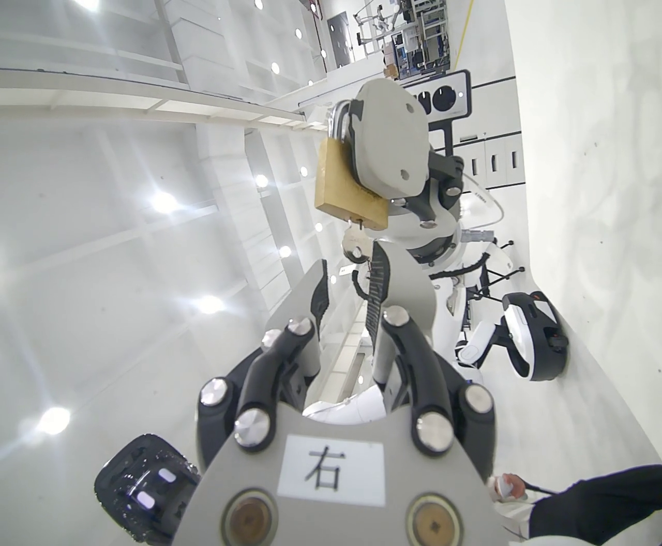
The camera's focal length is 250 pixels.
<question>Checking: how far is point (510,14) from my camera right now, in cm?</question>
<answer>approximately 35.4 centimetres</answer>
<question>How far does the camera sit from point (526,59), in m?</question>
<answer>approximately 0.345 metres</answer>
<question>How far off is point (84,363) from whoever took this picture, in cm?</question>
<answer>approximately 247.4 centimetres</answer>
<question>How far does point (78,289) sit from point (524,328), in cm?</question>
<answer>approximately 438.7 centimetres</answer>
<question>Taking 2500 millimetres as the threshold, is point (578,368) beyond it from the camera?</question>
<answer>no</answer>
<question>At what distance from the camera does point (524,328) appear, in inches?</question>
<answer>approximately 72.8 inches</answer>
